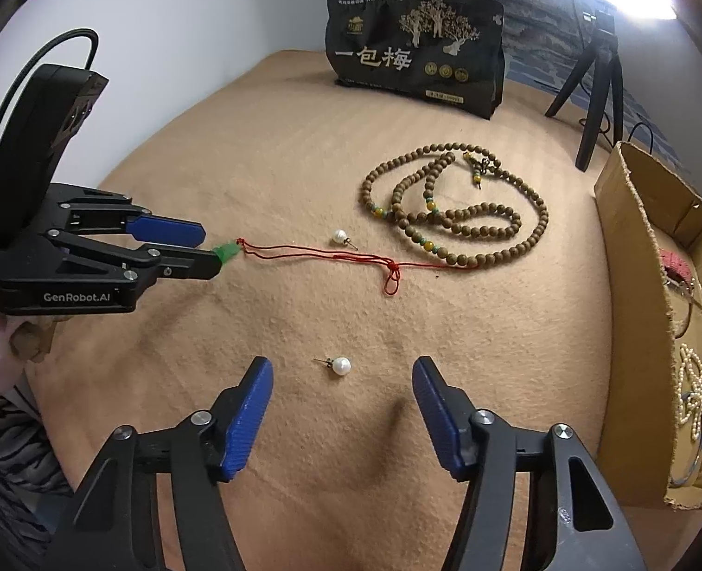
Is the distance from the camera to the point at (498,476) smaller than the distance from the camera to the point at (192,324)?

Yes

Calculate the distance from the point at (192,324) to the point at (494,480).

6.9 inches

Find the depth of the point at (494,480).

1.9 inches

